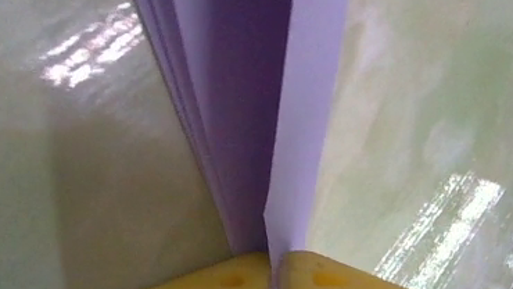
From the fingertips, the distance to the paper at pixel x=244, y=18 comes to 0.044 m.
